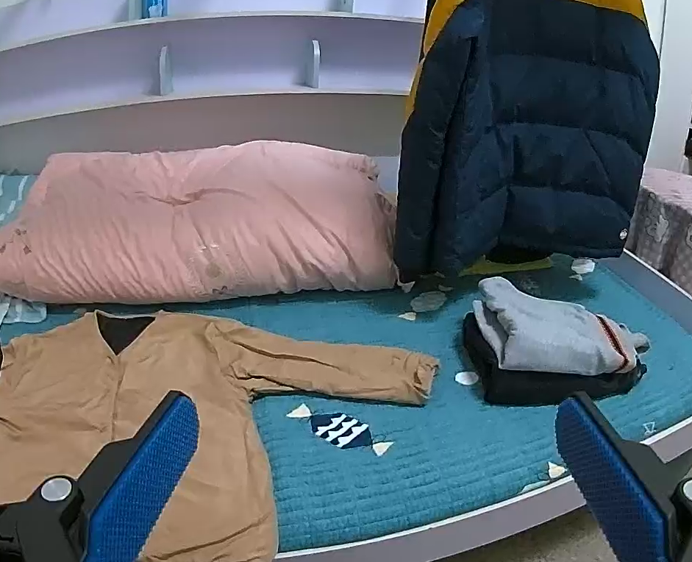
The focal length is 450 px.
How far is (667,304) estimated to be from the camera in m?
0.923

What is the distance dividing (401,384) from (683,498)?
0.681 m

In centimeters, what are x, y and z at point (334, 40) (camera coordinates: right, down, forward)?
(-4.3, -76.6, 130.1)

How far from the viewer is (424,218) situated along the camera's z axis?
32.65 inches

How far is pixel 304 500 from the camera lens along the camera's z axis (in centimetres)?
56.1

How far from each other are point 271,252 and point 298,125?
26.11 inches

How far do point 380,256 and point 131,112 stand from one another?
37.61 inches

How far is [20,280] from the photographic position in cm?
82.0

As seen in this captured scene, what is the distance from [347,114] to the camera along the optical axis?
55.95 inches

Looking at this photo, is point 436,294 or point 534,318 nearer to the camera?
point 534,318

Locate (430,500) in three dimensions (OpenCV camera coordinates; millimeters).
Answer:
(113, 303, 565)

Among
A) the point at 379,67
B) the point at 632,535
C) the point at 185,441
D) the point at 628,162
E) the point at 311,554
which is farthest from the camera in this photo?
the point at 379,67

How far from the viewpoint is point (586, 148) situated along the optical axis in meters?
0.809

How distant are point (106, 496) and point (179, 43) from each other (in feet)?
4.760

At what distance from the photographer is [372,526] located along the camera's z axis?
54.2cm

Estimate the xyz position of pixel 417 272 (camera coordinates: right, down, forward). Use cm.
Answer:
(14.3, -1.7, 90.3)

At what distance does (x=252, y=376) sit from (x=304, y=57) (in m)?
1.043

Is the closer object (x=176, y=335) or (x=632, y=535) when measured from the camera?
(x=632, y=535)

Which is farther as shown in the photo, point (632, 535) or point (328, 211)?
point (328, 211)

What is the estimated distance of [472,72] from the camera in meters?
0.664

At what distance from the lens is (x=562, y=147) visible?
0.816 metres

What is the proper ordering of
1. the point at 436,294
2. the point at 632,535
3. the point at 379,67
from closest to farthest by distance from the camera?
the point at 632,535
the point at 436,294
the point at 379,67

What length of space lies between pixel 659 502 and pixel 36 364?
939 mm
